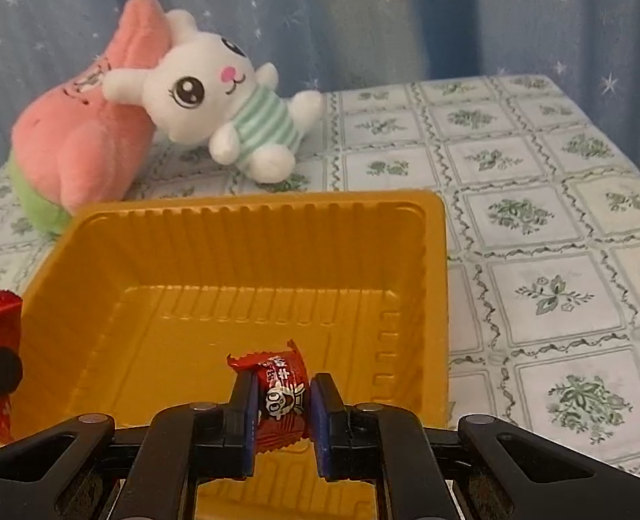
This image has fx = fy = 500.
Input: Quick one: the spot at pixel (294, 481) nearer the lens than the spot at pixel (122, 385)?
Output: Yes.
Input: Looking at this photo, is the spot at pixel (528, 157) or the spot at pixel (397, 419) farther from where the picture was taken?
Output: The spot at pixel (528, 157).
Input: Between the spot at pixel (390, 84) and the spot at pixel (224, 293), which is nearer the lens?
Output: The spot at pixel (224, 293).
Input: What's the depth of the spot at pixel (374, 328) in this frame in m? No need to be exact.
Output: 0.32 meters.
